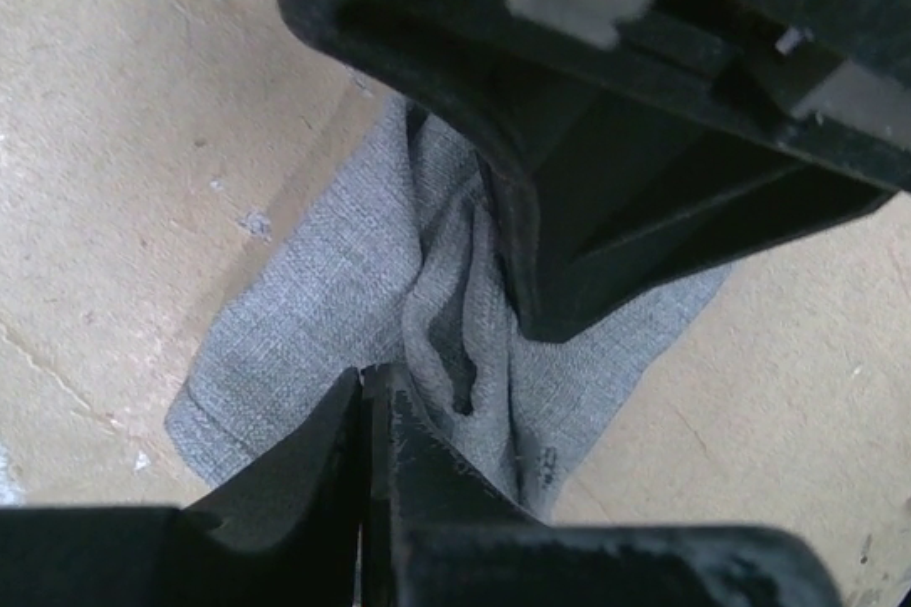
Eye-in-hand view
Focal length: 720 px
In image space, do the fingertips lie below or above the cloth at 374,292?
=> below
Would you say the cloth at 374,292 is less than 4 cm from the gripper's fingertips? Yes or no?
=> yes
